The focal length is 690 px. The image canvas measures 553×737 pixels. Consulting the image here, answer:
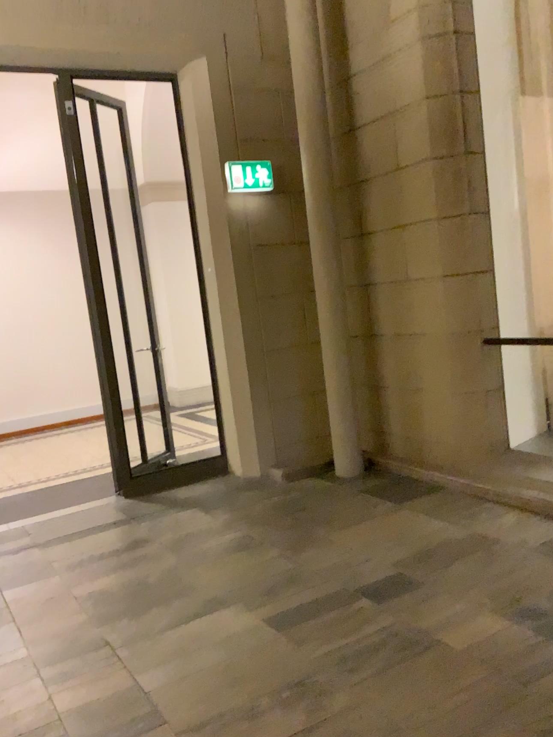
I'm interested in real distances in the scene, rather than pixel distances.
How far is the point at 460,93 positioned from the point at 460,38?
0.34 meters

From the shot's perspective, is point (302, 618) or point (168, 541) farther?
point (168, 541)

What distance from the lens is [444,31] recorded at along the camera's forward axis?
4.45m

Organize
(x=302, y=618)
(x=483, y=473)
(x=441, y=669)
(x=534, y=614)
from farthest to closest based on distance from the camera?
(x=483, y=473)
(x=302, y=618)
(x=534, y=614)
(x=441, y=669)

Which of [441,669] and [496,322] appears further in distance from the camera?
[496,322]

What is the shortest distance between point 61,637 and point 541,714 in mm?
1984

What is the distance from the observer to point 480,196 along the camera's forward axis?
4.58m

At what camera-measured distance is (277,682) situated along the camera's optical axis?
2.52 meters

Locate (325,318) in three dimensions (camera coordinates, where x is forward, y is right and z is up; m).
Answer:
(4.91, 0.35, 0.36)

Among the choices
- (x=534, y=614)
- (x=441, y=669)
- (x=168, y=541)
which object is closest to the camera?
(x=441, y=669)

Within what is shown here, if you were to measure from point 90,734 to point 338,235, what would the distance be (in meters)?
3.53

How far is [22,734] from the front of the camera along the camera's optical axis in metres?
2.37

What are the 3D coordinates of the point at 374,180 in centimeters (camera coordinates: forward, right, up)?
(488, 69, 134)

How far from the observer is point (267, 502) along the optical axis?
4.65 metres

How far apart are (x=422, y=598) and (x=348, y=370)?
2.21m

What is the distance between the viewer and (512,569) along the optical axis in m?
3.20

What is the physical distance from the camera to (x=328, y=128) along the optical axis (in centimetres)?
482

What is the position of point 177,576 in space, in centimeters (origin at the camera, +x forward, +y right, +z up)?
(355, -51, -107)

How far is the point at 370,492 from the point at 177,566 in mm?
1568

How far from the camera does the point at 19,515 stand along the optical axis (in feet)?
15.5

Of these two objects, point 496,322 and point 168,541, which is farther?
point 496,322

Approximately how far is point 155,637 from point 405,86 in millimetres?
3731

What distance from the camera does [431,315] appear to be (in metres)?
4.83
